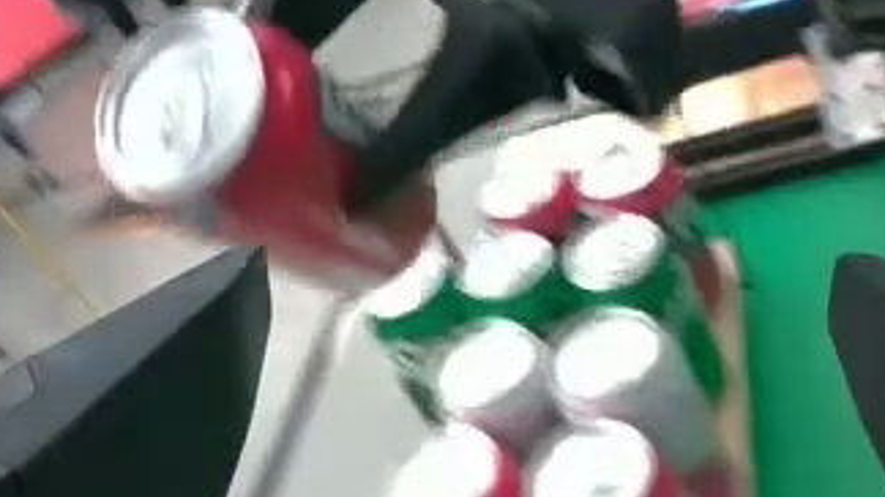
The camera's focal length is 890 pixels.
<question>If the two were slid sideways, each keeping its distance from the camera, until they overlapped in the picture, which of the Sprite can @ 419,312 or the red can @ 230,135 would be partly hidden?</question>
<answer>the Sprite can</answer>
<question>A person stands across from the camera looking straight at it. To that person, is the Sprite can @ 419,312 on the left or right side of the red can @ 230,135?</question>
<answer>left</answer>
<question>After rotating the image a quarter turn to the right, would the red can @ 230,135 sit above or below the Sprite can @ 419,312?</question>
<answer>above</answer>
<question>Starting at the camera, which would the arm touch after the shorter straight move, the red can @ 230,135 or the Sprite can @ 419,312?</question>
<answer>the red can</answer>
